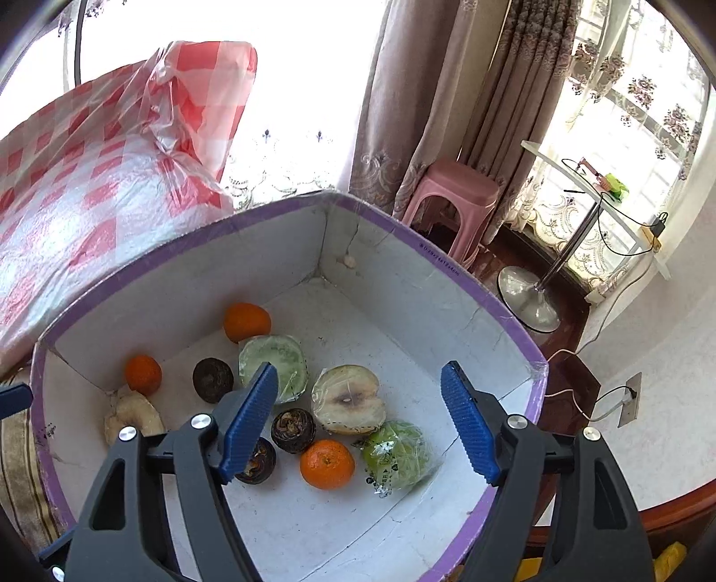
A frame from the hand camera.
- The surface at (x=587, y=374) closer than 2000 mm to the lens? (Y/N)
- Y
- Between the surface at (x=245, y=350) and the surface at (x=302, y=177), which is further from where the shot was taken? Answer in a sentence.
- That would be the surface at (x=302, y=177).
- The surface at (x=162, y=274) vs the surface at (x=457, y=486), which is nearer the lens? Tell me briefly.
- the surface at (x=457, y=486)
- distance camera the surface at (x=396, y=322)
Tell me briefly.
- Somewhere near 271 mm.
- Could you work out the distance between the surface at (x=587, y=374) and the surface at (x=245, y=350)? Answer in a sentence.
- That's roughly 1322 mm.
- distance from the surface at (x=162, y=274) to the surface at (x=366, y=74)? Tell me briefly.
- Roughly 928 mm.
